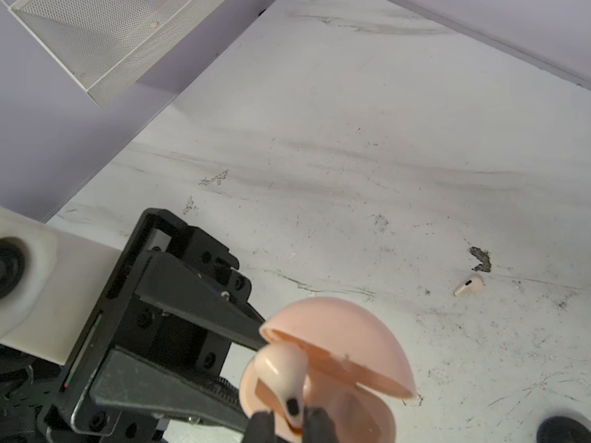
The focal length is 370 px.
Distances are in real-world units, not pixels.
> Please determine how far apart point (x=418, y=34) and point (x=505, y=45) are.
12.7 cm.
> Between point (x=487, y=347) and point (x=375, y=356), what's the distance?
36.3 cm.
> Farther one, point (x=467, y=219) or point (x=77, y=131)?
Point (x=77, y=131).
